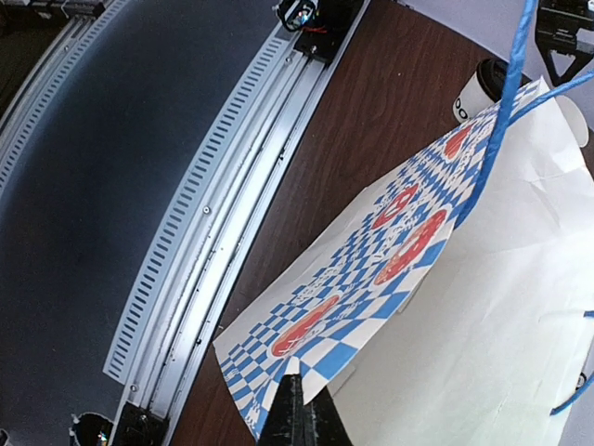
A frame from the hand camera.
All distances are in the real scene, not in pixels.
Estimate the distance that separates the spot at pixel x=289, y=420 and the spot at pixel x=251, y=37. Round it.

55 centimetres

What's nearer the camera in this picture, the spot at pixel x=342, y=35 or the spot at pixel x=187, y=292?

the spot at pixel x=187, y=292

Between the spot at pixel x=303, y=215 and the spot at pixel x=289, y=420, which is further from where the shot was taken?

the spot at pixel x=303, y=215

